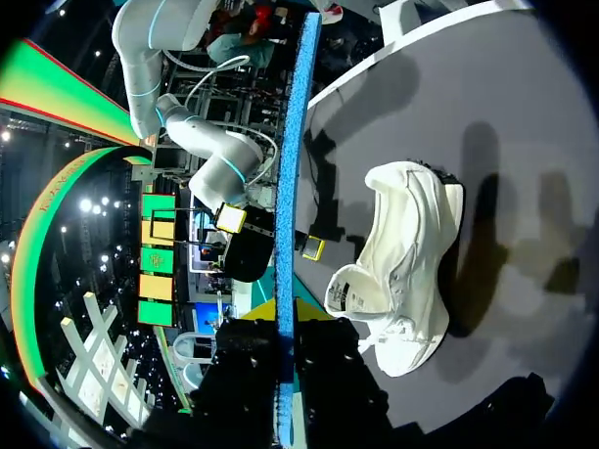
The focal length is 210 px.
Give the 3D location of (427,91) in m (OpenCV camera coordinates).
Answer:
(0.205, -0.212, 0.233)

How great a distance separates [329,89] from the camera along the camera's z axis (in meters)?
0.556

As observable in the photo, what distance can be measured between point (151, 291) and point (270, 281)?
290.60 inches

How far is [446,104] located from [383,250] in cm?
23.8

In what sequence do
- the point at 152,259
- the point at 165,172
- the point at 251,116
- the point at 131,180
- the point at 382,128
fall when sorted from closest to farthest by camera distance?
the point at 382,128, the point at 165,172, the point at 251,116, the point at 131,180, the point at 152,259

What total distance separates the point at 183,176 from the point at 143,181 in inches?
190.91

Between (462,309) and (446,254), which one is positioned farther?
(446,254)

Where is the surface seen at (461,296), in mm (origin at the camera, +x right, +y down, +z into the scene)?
(202, 90, 188)

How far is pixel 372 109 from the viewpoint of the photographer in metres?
0.368

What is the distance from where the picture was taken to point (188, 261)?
6269 millimetres

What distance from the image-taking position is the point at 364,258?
0.782 ft

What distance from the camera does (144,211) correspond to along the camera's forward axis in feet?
17.150

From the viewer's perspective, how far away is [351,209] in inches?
17.18

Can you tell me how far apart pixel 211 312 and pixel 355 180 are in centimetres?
717.1

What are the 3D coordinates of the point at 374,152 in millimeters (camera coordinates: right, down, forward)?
(146, -141, 369)

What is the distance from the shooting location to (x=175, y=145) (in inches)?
72.35

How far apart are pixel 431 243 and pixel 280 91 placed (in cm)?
263.1

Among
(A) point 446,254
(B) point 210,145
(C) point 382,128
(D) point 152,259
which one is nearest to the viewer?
(A) point 446,254

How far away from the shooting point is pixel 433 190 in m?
0.189

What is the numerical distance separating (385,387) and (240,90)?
259.1cm

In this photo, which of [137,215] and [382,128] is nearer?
[382,128]

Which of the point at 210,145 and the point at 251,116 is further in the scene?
the point at 251,116

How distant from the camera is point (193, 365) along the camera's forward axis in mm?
4324
